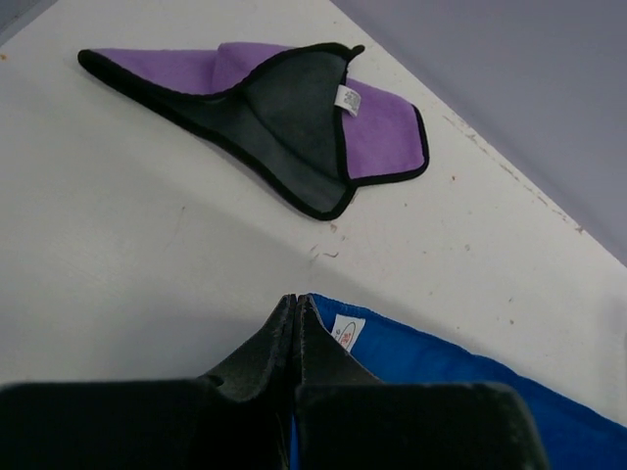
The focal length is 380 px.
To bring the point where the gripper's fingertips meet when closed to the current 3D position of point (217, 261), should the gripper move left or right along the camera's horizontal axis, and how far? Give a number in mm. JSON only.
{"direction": "left", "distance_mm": 80}

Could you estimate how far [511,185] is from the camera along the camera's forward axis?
51.9cm

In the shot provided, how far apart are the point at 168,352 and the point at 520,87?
47.1cm

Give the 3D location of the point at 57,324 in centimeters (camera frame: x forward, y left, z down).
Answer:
(26.8, 18.7, 6.1)

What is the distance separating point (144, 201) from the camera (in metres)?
0.311

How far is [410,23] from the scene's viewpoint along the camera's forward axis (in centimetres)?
43.9

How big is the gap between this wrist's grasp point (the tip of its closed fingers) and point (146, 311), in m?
0.196

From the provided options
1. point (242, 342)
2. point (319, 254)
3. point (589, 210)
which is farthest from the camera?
point (589, 210)

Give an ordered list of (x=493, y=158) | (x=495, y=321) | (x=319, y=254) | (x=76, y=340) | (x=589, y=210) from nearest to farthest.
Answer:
(x=76, y=340), (x=319, y=254), (x=495, y=321), (x=493, y=158), (x=589, y=210)

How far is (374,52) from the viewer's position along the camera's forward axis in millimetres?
459

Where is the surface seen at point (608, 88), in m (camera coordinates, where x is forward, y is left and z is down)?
(0.406, -0.311, -0.161)

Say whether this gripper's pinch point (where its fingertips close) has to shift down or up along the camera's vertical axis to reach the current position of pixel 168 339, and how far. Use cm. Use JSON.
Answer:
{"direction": "down", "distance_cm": 5.5}

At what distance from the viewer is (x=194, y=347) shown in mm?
304

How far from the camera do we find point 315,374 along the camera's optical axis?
0.249 feet

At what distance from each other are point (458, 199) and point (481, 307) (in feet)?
0.437

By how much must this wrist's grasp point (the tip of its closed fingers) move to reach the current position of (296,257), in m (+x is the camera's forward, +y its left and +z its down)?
(0.211, 0.014, -0.007)

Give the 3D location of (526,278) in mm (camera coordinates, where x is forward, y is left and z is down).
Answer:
(493, -269, 52)

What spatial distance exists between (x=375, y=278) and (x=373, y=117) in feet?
0.579

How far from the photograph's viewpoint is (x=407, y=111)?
0.434m

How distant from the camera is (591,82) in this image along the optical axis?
409 millimetres

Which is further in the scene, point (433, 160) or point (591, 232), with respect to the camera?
point (591, 232)

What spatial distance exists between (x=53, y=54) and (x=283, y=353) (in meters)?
0.345

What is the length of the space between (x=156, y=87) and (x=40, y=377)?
22.7 cm

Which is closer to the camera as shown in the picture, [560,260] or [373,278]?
[373,278]

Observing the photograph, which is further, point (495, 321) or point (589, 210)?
point (589, 210)

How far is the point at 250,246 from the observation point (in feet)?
1.122

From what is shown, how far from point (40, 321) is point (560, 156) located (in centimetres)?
59.4
